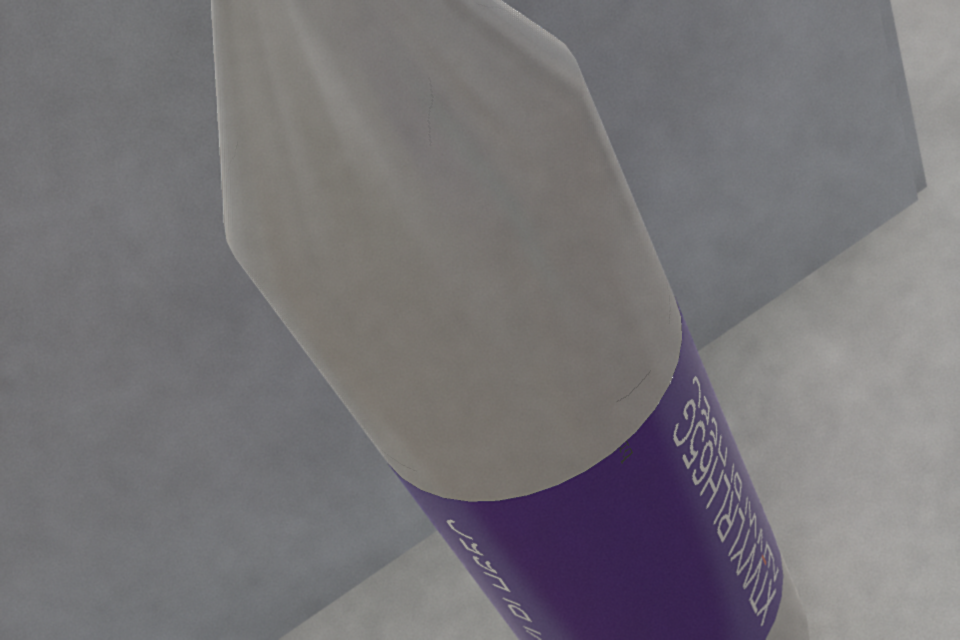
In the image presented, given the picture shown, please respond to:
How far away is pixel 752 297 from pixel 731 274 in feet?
0.063

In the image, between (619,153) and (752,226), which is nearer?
(619,153)

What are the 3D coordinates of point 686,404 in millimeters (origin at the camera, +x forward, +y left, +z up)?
(304, -52, -21)

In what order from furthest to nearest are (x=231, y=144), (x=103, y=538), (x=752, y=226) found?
(x=752, y=226) > (x=103, y=538) > (x=231, y=144)

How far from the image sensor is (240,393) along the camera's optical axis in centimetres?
42.3

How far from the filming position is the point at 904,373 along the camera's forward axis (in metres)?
0.461

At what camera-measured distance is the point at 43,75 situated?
1.112 ft

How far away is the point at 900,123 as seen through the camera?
49.0cm

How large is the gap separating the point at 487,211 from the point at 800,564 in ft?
0.795

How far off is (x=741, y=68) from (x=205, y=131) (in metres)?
0.198

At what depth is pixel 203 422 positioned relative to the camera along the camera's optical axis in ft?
1.386

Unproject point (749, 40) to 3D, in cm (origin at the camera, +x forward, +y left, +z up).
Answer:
(43.6, -9.8, 10.1)

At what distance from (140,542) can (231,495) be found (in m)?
0.036

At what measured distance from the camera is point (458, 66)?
235 millimetres

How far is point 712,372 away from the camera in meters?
0.499

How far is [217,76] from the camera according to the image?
246 millimetres

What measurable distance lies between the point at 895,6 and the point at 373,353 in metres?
0.461

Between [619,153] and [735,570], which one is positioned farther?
[619,153]

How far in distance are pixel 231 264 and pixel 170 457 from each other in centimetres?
7.8

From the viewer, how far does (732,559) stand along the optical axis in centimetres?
33.8

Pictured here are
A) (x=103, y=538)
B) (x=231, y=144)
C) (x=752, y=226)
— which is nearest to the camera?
(x=231, y=144)

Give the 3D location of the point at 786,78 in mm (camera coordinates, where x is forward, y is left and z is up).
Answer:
(453, -115, 91)
